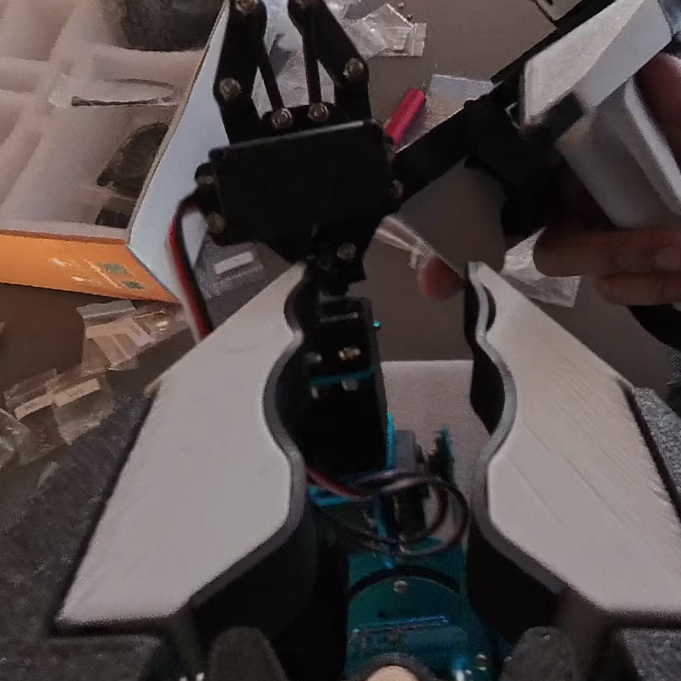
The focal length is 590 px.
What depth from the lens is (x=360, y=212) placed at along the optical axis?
0.433 ft

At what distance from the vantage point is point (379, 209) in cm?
13.3

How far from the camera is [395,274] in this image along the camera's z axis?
0.447m

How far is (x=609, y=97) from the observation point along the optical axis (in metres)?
0.137

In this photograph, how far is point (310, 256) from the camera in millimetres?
135

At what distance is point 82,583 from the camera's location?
7.0 centimetres

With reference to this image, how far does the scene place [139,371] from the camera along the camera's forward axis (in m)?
0.451

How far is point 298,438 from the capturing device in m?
0.145
